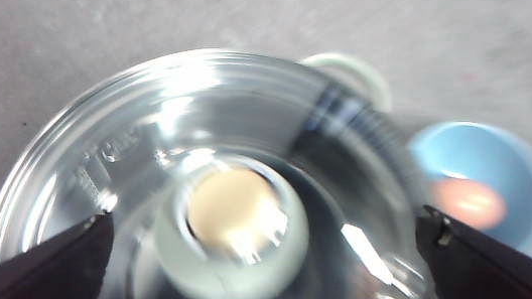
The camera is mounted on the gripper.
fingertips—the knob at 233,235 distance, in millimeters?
64 millimeters

